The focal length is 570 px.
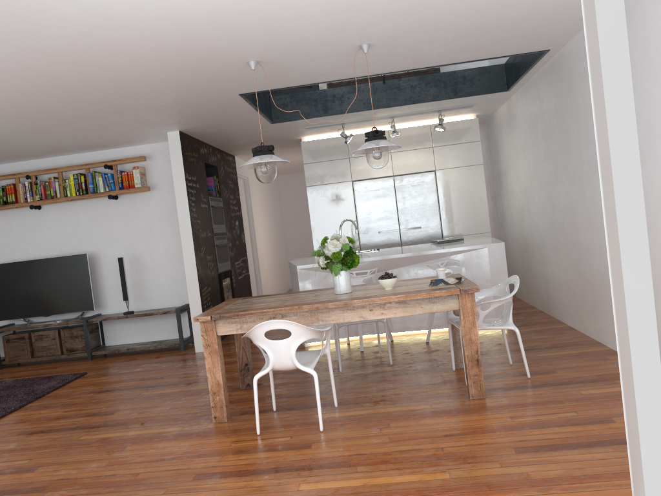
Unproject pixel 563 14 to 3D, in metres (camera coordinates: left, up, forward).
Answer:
(-1.63, 1.63, 4.00)

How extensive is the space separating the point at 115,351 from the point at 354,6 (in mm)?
5089

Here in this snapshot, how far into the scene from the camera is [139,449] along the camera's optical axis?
3.54m

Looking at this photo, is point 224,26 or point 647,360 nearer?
point 647,360

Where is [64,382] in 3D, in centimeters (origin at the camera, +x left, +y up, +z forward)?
(262, -133, 564)

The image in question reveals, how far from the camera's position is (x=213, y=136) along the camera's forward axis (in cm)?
702

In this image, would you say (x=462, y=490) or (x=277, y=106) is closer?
(x=462, y=490)

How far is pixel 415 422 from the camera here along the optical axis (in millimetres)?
3449

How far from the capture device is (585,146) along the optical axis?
4626mm

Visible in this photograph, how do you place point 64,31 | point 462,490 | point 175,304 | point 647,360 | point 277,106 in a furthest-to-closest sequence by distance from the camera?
point 175,304 > point 277,106 > point 64,31 > point 462,490 > point 647,360

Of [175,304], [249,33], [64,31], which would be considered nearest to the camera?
[64,31]

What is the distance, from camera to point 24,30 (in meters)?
3.17

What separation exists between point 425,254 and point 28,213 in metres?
4.96

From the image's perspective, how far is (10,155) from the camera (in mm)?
6700

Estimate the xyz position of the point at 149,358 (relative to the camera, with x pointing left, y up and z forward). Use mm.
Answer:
(2048, -1252, 6475)

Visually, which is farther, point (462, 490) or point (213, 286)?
point (213, 286)

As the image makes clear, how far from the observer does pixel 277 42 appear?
3877mm

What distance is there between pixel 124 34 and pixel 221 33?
1.88 ft

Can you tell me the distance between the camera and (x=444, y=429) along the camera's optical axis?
10.7 ft

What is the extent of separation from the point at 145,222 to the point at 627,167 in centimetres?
617

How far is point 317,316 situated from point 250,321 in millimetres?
457

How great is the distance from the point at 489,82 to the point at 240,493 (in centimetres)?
521

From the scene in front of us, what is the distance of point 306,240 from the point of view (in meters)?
12.5
